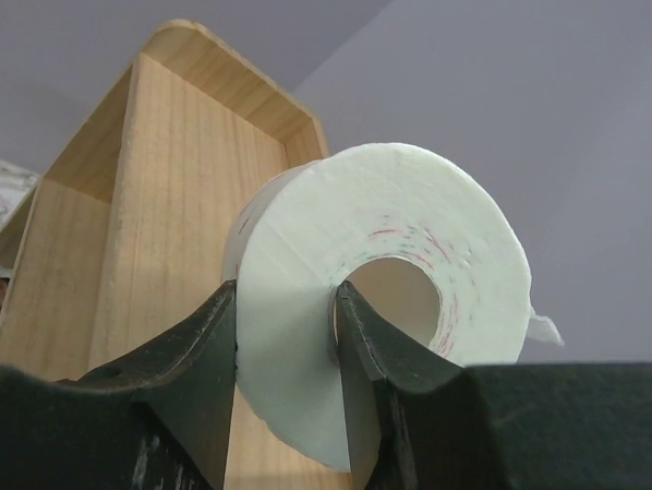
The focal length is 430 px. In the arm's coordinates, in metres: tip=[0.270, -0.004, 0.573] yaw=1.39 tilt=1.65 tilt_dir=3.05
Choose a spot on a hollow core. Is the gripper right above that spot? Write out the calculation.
Hollow core: pixel (390, 282)
Spot straight below the gripper: (288, 286)
Offset right in the image ≈ 0.022 m
Offset up in the image ≈ 0.000 m
Image right, in the arm's axes = (cos(yaw), sin(yaw)) = (cos(1.39), sin(1.39)) = (0.180, 0.984)
Image up, in the arm's axes = (-sin(yaw), cos(yaw)) = (-0.984, 0.180)
Move = offset right · image right + offset up · image up = 0.022 · (0.180, 0.984) + 0.000 · (-0.984, 0.180) = (0.004, 0.022) m
New position = tip + move = (0.270, -0.004) + (0.004, 0.022) = (0.274, 0.018) m
Length of the move = √(0.004² + 0.022²) = 0.022 m
Lined up (within 0.02 m)? 0.022 ≥ 0.02, so no
